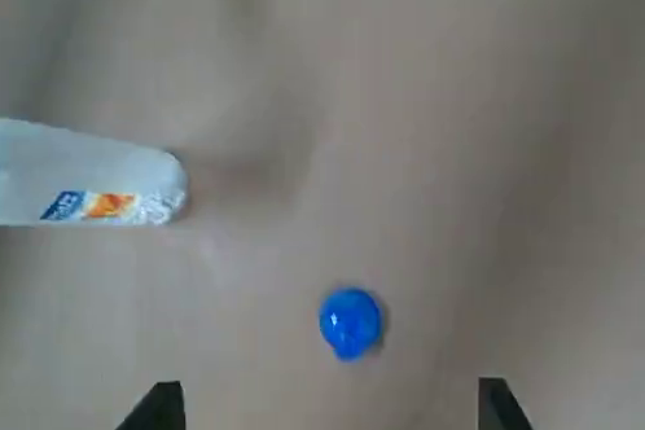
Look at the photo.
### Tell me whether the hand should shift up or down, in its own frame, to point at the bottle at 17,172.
Up

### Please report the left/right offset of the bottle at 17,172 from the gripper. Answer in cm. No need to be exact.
Left by 26 centimeters

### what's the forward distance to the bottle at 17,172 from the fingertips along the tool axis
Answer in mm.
238 millimeters

